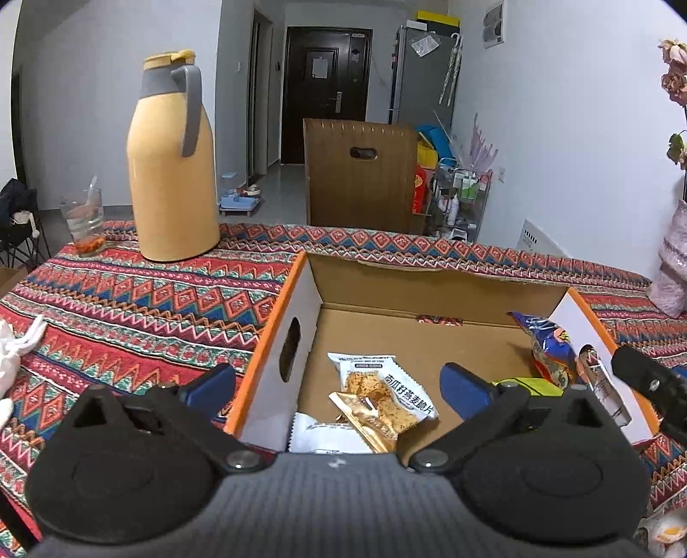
Which is closest to the camera between the point at x=448, y=380 and the point at x=583, y=405?
The point at x=583, y=405, I think.
how much deeper in the frame is the point at x=281, y=232 than the point at x=280, y=326
29.6 cm behind.
Distance from camera: which is greater, the point at x=423, y=24 or the point at x=333, y=240?
Looks like the point at x=423, y=24.
What distance is the point at x=506, y=108 from the camera at?
About 148.9 cm.
Estimate the real-world distance between the point at x=333, y=240 and the point at x=506, y=108.
About 169.4 cm.
